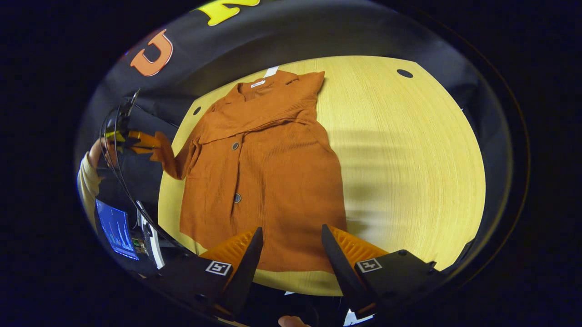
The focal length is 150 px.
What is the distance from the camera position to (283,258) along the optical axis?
0.21 m

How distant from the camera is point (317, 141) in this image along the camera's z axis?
263mm

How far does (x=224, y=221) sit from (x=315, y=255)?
20.0cm

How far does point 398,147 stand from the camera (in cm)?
21.5

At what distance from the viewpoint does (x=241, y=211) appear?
0.27 meters

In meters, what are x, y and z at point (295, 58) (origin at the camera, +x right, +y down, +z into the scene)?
(0.013, -0.465, 0.409)

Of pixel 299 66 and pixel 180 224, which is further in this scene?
pixel 299 66

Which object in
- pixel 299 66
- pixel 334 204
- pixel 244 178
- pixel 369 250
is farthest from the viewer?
pixel 299 66

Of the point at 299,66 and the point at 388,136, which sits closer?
the point at 388,136

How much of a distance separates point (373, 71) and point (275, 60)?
35.9 cm

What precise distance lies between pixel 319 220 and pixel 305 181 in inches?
3.11

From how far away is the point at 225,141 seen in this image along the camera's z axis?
1.161 feet

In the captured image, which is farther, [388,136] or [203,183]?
[203,183]

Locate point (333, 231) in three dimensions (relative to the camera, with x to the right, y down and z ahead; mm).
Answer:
(40, 72, 126)

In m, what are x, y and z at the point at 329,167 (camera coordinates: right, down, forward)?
(0.065, 0.001, 0.246)

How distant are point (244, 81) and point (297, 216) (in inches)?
23.56

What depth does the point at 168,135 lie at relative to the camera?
2.189 ft

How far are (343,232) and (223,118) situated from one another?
427mm

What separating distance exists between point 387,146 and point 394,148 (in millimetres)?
16

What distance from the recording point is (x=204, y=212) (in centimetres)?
30.2

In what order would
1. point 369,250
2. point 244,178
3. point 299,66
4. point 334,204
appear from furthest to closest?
point 299,66 > point 244,178 > point 334,204 > point 369,250

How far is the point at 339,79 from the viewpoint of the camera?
0.32 m

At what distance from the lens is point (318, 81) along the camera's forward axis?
0.998 ft
